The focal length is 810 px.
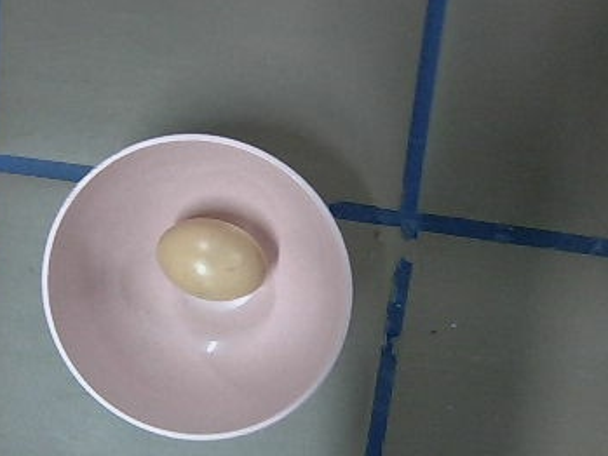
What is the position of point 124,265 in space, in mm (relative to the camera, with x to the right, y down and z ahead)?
(-91, 19, 410)

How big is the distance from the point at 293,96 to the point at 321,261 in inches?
3.50

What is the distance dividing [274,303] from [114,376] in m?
0.093

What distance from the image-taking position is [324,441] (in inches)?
17.61

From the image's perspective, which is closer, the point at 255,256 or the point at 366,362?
the point at 255,256

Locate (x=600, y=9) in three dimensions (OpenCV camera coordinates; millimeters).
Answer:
(150, -111, 417)

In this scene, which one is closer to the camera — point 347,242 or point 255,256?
point 255,256

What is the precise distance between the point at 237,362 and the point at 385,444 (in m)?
0.095

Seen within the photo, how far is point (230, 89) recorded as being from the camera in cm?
43.2

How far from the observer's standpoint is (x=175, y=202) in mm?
407

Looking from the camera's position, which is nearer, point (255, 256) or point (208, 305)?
point (255, 256)

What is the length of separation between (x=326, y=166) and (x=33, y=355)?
0.197 meters

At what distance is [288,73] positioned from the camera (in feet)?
1.410

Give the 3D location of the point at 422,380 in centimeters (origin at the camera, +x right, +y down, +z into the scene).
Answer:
(6.5, 8.4, 44.0)

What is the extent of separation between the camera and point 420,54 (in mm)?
424

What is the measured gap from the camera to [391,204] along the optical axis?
433 millimetres

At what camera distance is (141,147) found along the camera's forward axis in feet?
1.229

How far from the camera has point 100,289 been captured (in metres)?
0.399

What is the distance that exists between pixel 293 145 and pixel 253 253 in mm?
65

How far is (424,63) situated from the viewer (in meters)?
0.425

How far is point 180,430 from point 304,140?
0.541ft
